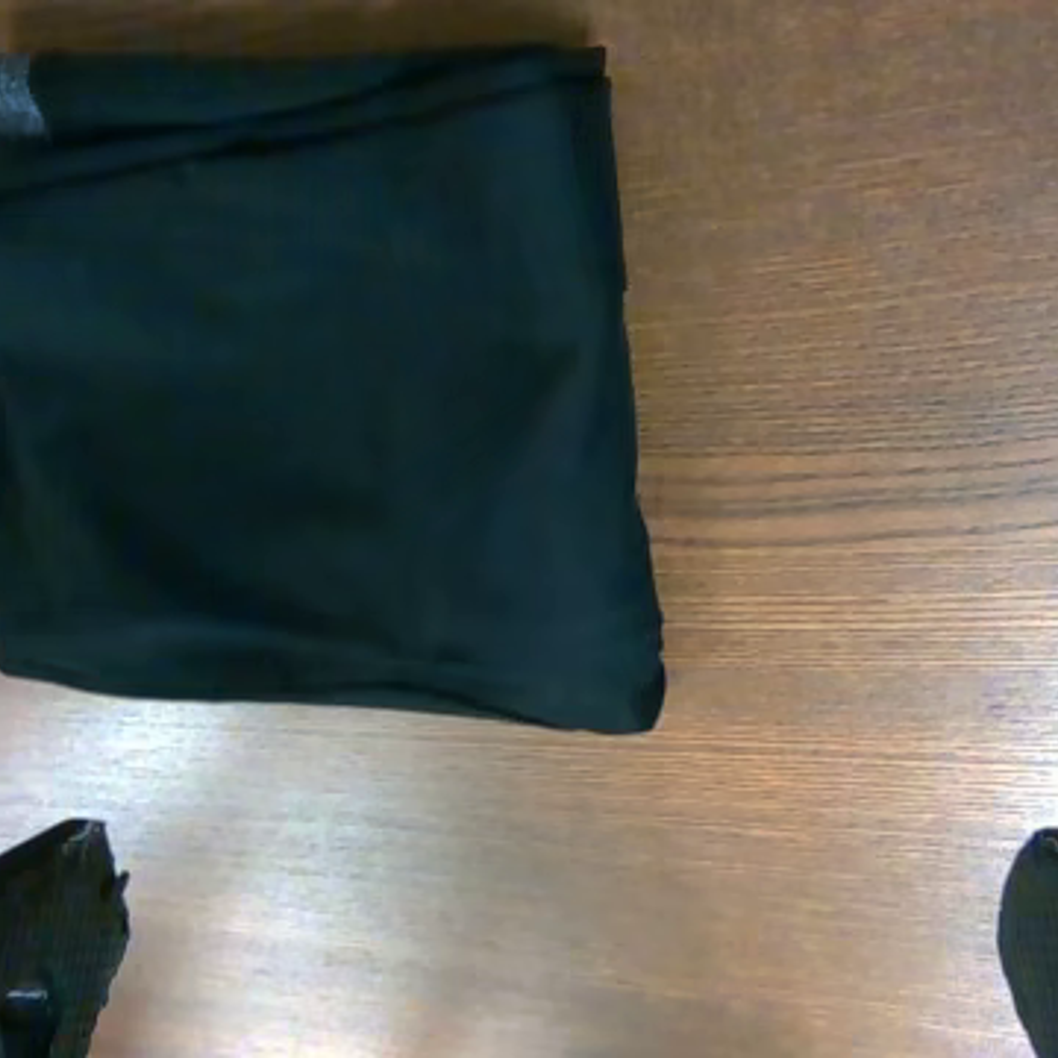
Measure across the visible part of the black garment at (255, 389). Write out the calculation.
Physical span ≈ 21.0 cm
Endpoints: (250, 61), (261, 699)
Span in pixels = √((261 − 250)² + (699 − 61)²) = 638 px
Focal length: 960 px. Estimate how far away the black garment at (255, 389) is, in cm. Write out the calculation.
Distance = focal length × physical span / span in pixels = 960 × 21.0 / 638 = 31.6 cm
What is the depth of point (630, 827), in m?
0.337
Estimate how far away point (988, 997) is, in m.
0.316
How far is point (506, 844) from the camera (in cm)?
35.7
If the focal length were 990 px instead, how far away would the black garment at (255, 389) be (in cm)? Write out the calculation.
Distance = focal length × physical span / span in pixels = 990 × 21.0 / 638 = 32.6 cm
